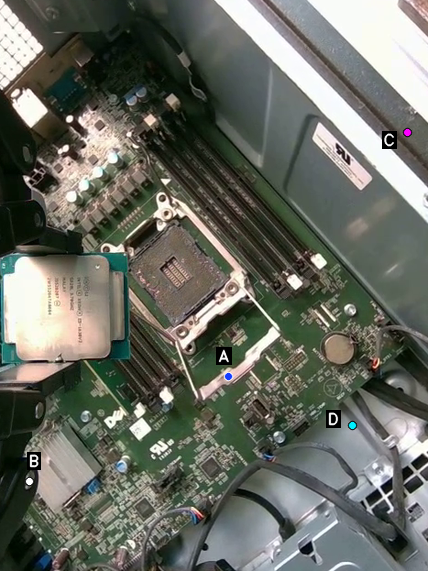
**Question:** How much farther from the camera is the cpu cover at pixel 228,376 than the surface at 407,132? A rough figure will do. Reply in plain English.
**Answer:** Close to 15 centimetres.

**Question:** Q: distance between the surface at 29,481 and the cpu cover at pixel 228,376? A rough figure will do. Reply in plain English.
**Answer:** Best guess: 17 centimetres.

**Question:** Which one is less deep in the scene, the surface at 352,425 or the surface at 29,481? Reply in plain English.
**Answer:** The closer one is the surface at 29,481.

